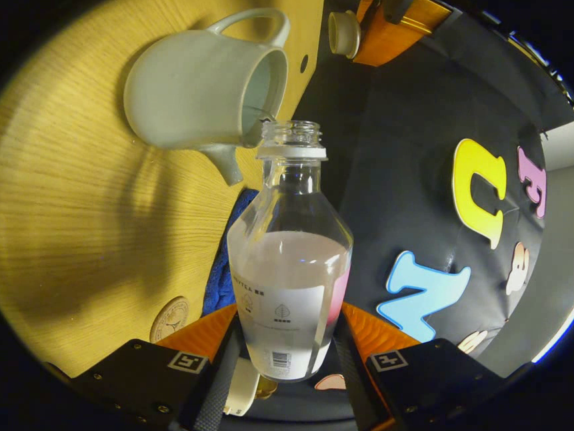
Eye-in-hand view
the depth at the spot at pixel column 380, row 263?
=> 40.5 centimetres.
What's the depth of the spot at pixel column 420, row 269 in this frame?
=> 39.8 centimetres.
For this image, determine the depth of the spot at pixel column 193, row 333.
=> 8.6 centimetres.
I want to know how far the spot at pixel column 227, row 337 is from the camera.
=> 8.7 centimetres.
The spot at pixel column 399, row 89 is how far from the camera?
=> 40.6 centimetres.
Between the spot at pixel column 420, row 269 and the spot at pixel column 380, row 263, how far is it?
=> 11.1 centimetres.
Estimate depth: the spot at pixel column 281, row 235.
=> 7.9 centimetres.
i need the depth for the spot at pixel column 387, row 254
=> 40.5 centimetres.
